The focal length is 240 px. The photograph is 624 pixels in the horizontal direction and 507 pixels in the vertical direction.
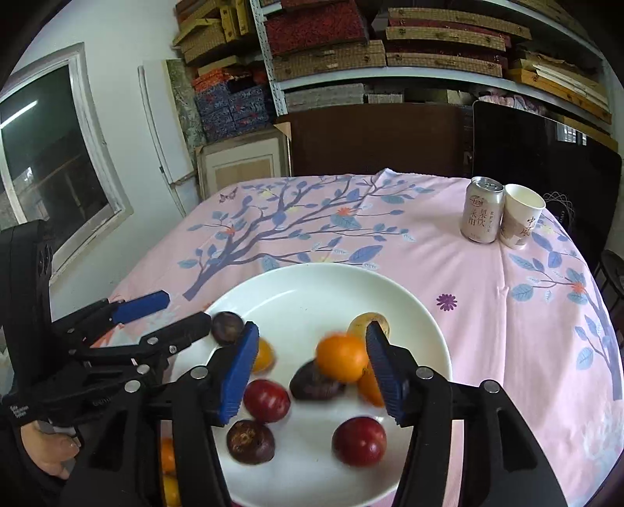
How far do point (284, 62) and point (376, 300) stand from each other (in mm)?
1180

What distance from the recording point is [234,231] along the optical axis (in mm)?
452

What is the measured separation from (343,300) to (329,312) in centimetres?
2.0

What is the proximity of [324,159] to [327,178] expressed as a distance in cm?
61.2

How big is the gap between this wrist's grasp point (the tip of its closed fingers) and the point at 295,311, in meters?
0.14

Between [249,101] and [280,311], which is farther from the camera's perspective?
[249,101]

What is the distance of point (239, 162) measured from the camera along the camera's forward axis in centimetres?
119.8

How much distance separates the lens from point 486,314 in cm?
21.6

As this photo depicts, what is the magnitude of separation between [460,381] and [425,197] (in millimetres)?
354

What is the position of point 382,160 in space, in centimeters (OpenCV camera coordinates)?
(31.7, -48.4, 99.7)

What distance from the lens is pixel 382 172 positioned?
0.52m

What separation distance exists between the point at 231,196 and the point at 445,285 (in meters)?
0.56

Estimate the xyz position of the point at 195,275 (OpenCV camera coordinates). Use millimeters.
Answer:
(-197, 17, 366)

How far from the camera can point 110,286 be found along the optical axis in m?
0.94

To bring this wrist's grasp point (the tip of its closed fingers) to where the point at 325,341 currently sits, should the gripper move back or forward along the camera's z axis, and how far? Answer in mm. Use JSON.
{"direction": "forward", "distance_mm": 55}

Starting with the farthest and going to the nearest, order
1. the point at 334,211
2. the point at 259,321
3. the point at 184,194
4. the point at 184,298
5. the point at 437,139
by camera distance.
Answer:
the point at 184,194 > the point at 437,139 > the point at 334,211 > the point at 184,298 > the point at 259,321

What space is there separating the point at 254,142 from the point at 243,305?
3.682 feet

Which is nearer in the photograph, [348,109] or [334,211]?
[334,211]

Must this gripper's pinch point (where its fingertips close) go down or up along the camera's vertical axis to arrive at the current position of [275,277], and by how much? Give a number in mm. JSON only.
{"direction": "up", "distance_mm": 23}

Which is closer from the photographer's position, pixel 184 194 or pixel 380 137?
pixel 380 137

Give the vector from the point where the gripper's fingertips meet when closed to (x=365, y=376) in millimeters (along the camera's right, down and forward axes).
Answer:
(38, 48, 37)

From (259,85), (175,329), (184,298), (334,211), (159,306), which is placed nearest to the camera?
(175,329)

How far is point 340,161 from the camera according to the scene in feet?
3.51

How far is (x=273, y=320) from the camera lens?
0.26 metres

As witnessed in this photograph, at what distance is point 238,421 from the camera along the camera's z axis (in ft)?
0.54

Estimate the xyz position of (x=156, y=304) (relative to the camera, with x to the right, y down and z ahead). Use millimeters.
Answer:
(-145, 36, 185)

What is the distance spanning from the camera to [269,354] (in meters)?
0.20
